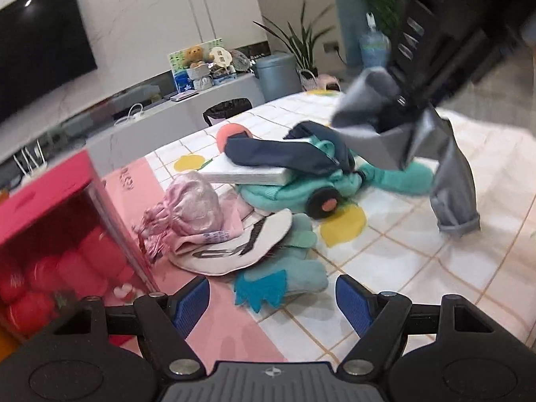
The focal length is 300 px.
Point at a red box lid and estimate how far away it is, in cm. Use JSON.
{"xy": [69, 177], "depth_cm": 16.7}
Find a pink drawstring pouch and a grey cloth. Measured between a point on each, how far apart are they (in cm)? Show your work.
Pink drawstring pouch: pixel (190, 216), depth ≈ 24.4 cm
Grey cloth: pixel (362, 118), depth ≈ 18.0 cm
Difference in the image plane ≈ 14.2 cm
Depth difference = 24.4 - 18.0 = 6.4 cm
Distance = sqrt(difference in the image plane^2 + depth difference^2) = sqrt(14.2^2 + 6.4^2) = 15.6 cm
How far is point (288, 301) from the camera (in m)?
0.20
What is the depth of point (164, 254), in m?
0.26
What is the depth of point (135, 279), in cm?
18.9
